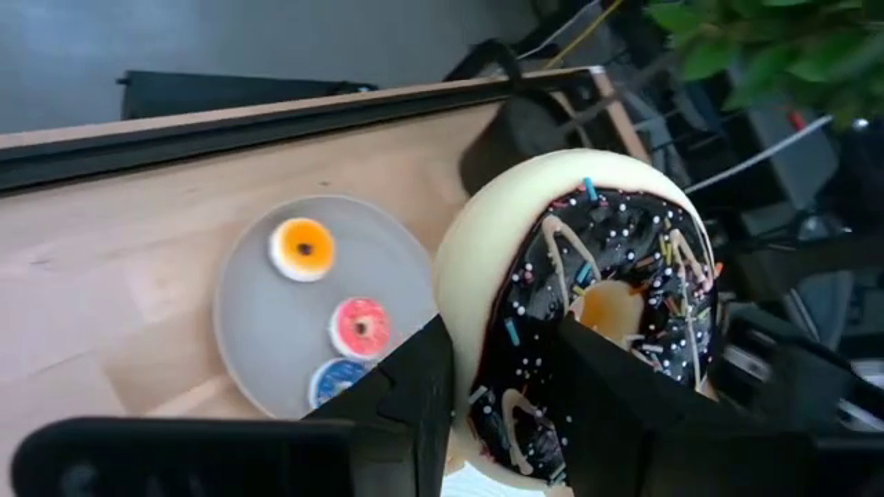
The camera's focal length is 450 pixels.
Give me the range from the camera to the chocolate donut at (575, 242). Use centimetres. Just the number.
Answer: 9.7
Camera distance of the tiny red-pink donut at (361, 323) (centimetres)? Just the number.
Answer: 34.0
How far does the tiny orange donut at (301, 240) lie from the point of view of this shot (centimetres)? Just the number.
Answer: 33.2
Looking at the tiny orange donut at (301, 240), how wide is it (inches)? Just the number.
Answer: 1.9
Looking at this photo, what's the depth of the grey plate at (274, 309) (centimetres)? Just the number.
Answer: 32.1
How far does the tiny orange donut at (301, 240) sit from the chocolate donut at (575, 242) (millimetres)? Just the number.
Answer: 272
